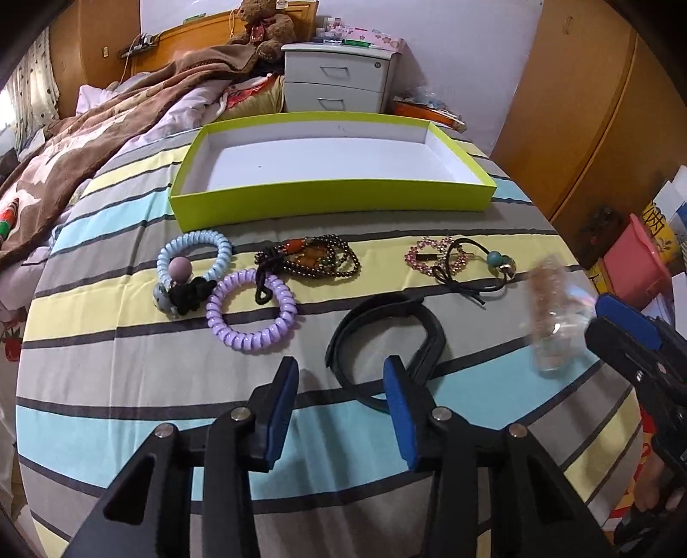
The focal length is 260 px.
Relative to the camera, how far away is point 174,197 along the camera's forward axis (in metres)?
0.145

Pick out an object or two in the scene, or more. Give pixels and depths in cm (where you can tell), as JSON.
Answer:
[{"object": "black headband", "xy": [386, 338], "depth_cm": 14.5}, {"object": "pale blue coil tie", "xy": [196, 253]}, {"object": "mauve bead", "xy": [180, 269], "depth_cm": 13.2}, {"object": "teal bead", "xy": [493, 257], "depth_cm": 17.4}, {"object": "bed", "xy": [128, 386], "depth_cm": 10.9}, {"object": "purple coil tie", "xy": [251, 309]}]

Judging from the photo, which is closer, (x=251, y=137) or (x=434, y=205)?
(x=434, y=205)

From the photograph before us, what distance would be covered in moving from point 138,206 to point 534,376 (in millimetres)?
358

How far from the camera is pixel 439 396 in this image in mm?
130

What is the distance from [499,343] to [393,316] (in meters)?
0.077

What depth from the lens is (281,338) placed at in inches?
5.46

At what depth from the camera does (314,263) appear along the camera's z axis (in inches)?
6.33

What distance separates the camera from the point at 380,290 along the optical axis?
0.163 metres

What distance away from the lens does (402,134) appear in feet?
0.926

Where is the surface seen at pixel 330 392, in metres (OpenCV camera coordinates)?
(-0.005, 0.049, 0.126)

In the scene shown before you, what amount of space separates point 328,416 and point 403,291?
0.291 feet

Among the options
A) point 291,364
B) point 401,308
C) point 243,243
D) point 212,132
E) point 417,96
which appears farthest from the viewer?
point 417,96

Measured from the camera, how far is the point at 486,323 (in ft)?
0.516

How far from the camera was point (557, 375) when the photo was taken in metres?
0.139

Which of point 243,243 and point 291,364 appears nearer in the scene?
point 291,364

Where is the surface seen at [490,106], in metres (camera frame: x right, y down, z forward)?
(0.774, -0.975, 0.932)

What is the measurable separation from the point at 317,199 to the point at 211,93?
77.8 centimetres
